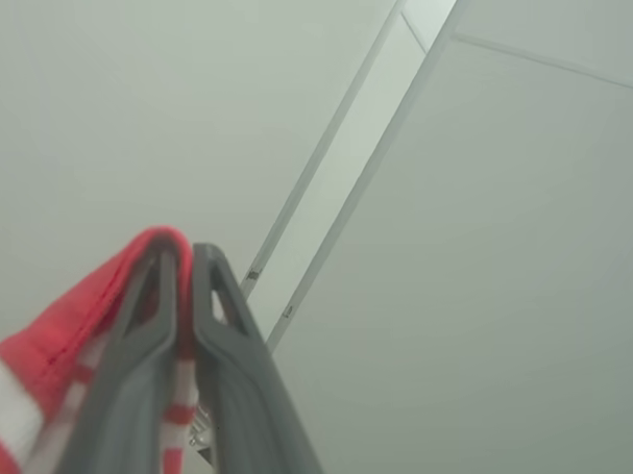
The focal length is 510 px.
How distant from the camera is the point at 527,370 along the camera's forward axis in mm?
946

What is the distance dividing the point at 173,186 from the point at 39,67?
12.60 inches

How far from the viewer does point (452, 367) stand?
992 mm

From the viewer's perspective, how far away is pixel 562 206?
95.0 centimetres

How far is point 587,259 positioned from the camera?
928mm

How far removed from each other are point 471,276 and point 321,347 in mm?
313

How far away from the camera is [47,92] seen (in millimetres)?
632

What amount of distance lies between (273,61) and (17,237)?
54.9 centimetres

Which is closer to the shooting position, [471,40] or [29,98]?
[29,98]

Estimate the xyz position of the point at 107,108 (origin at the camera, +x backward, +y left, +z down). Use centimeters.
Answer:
(-73.1, 31.5, -19.8)

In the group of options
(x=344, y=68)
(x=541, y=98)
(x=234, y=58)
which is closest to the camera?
(x=234, y=58)

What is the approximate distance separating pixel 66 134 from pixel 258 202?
1.586 ft

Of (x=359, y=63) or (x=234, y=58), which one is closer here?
(x=234, y=58)

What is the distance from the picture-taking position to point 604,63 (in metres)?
0.940

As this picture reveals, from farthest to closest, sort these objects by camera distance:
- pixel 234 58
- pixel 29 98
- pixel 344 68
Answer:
pixel 344 68, pixel 234 58, pixel 29 98

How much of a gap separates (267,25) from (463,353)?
2.217 ft

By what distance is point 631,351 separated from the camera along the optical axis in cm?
89.4

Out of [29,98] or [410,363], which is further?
[410,363]

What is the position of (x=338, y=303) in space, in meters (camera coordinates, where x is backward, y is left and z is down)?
(-1.070, -0.040, 0.133)

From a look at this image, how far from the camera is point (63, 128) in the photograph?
67.8cm

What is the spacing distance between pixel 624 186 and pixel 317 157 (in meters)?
0.540

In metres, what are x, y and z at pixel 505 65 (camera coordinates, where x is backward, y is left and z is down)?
(-0.997, -0.329, -0.309)

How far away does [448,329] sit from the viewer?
999 millimetres
